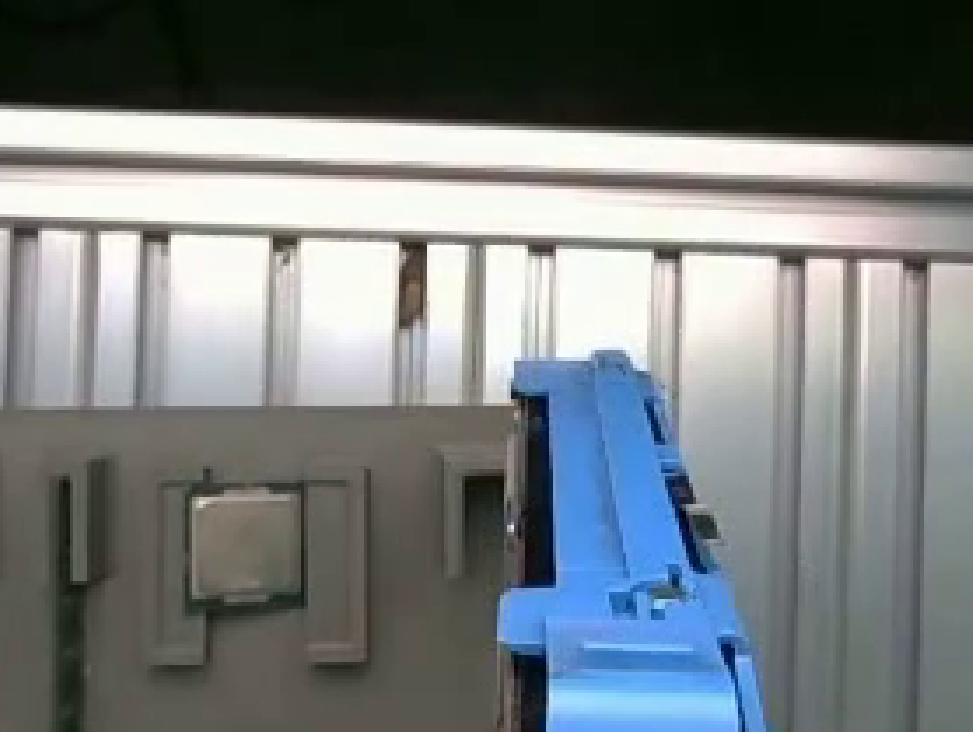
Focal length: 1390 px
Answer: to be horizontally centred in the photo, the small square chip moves right.
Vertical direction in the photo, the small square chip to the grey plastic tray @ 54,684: down.
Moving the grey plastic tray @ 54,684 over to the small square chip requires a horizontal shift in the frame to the right.
